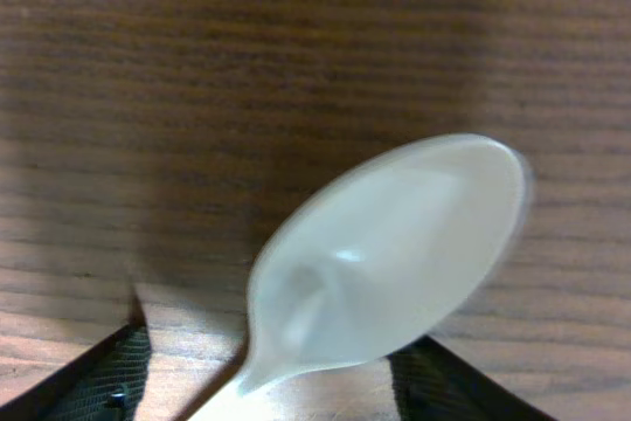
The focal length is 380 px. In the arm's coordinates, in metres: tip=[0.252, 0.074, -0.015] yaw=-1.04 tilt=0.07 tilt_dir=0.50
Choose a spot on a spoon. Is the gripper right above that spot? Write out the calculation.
Spoon: pixel (382, 253)
Spot straight below the gripper: (261, 344)
Offset right in the image ≈ 0.025 m
Offset up in the image ≈ 0.029 m
Image right, in the arm's axes = (cos(yaw), sin(yaw)) = (cos(-1.04), sin(-1.04)) = (0.506, -0.862)
Image up, in the arm's axes = (-sin(yaw), cos(yaw)) = (0.862, 0.506)
Move = offset right · image right + offset up · image up = 0.025 · (0.506, -0.862) + 0.029 · (0.862, 0.506) = (0.038, -0.007) m
Target = tip + move = (0.252, 0.074) + (0.038, -0.007) = (0.290, 0.067) m
Length of the move = √(0.038² + (-0.007)²) = 0.039 m
Lined up (within 0.02 m)? 0.039 ≥ 0.02, so no
